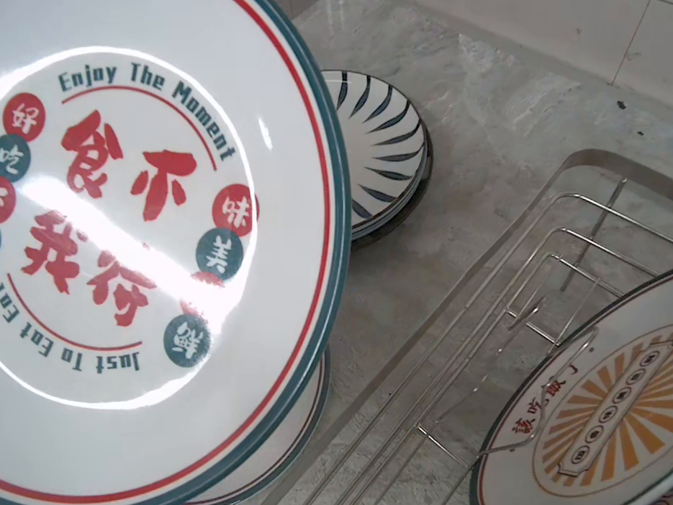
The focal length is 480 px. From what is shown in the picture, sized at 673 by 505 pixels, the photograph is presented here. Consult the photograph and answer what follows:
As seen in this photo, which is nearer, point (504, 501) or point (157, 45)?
point (157, 45)

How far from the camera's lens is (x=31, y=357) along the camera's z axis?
0.184 meters

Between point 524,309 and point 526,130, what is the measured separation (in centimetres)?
19.1

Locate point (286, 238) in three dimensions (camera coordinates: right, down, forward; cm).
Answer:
(-1.9, -0.4, 17.1)

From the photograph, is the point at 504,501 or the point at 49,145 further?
the point at 504,501

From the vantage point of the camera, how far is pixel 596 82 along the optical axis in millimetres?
525

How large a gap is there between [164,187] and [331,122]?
0.226 ft

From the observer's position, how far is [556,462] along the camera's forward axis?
0.827 feet

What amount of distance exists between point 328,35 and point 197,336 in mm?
523

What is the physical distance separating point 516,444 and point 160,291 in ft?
0.730

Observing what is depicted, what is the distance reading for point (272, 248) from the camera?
0.173 meters

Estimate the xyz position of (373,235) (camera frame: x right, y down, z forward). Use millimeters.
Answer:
(29, -12, 413)

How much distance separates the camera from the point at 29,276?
0.186 m

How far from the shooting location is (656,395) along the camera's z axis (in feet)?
0.759

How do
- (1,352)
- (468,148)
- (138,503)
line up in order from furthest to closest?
(468,148) → (1,352) → (138,503)

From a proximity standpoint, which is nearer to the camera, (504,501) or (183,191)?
(183,191)

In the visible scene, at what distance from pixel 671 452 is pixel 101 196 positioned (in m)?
0.246

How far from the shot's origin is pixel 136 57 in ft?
0.597

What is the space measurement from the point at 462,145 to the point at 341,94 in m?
0.131

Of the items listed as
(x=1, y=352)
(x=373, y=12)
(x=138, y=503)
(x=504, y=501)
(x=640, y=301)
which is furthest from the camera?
(x=373, y=12)

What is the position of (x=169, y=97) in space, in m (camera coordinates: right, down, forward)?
(-0.064, -0.054, 0.181)

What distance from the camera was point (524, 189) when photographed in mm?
460

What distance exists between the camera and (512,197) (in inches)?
17.98
